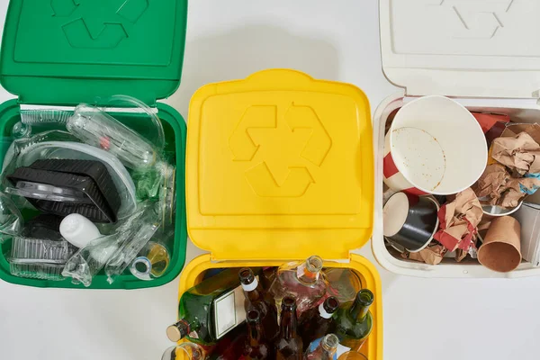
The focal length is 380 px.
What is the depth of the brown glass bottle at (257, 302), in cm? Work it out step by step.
Opposite edges: (251, 268), (268, 341)
Real size ≈ 15.9 cm
Apparent size = √((268 - 251)² + (341 - 268)²) = 75 px
Distance from the camera = focal length · real size / apparent size = 380 · 15.9 / 75 = 80.6 cm
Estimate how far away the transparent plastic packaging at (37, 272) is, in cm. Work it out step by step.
Opposite edges: (9, 269), (61, 273)
Real size ≈ 12.0 cm
Apparent size = √((61 - 9)² + (273 - 269)²) = 52 px
Distance from the camera = focal length · real size / apparent size = 380 · 12.0 / 52 = 87.7 cm
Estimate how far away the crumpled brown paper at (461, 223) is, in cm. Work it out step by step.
Opposite edges: (470, 187), (447, 250)
Real size ≈ 15.4 cm
Apparent size = √((470 - 447)² + (250 - 187)²) = 67 px
Distance from the camera = focal length · real size / apparent size = 380 · 15.4 / 67 = 87.3 cm
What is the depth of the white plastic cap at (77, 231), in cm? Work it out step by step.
Opposite edges: (66, 215), (86, 245)
Real size ≈ 7.3 cm
Apparent size = √((86 - 66)² + (245 - 215)²) = 36 px
Distance from the camera = focal length · real size / apparent size = 380 · 7.3 / 36 = 77.1 cm
